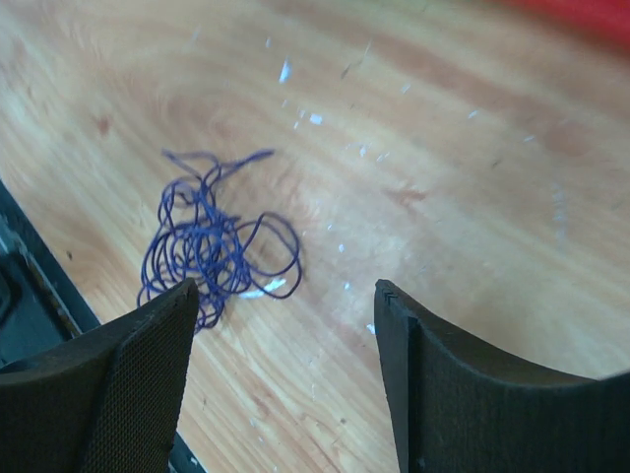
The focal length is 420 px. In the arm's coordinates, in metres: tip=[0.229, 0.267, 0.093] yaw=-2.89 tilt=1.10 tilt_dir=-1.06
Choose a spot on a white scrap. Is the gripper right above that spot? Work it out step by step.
White scrap: pixel (278, 283)
Spot straight below the gripper: (366, 296)
Error right in the image ≈ -0.055 m
Error up in the image ≈ 0.008 m
Image right, in the arm's axes = (cos(yaw), sin(yaw)) = (cos(-2.89), sin(-2.89)) = (-0.969, -0.249)
Image up, in the arm's axes = (-sin(yaw), cos(yaw)) = (0.249, -0.969)
Move = error right × image right + error up × image up = -0.055 × (-0.969, -0.249) + 0.008 × (0.249, -0.969) = (0.055, 0.006) m
Target = tip + move = (0.229, 0.267) + (0.055, 0.006) = (0.284, 0.273) m
Length of the move = √(0.055² + 0.006²) = 0.055 m
Lined up (within 0.02 m)? 0.055 ≥ 0.02, so no
